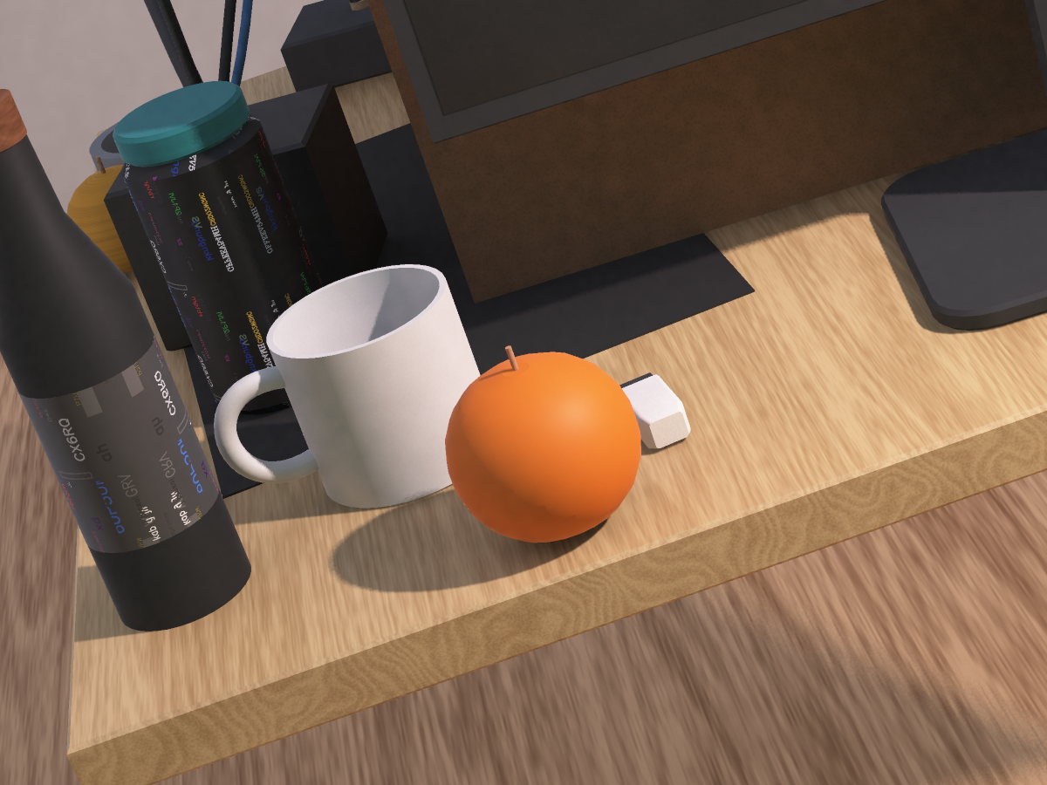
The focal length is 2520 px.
> At what distance from the camera does the plug at (656, 411) appear? (Unit: metres)
about 1.056 meters
> At what distance from the camera does the mug at (363, 390) appear? (Unit: metres)
about 1.065 meters
> At what distance from the camera does the jar at (217, 227) appear? (Unit: metres)
about 1.167 meters
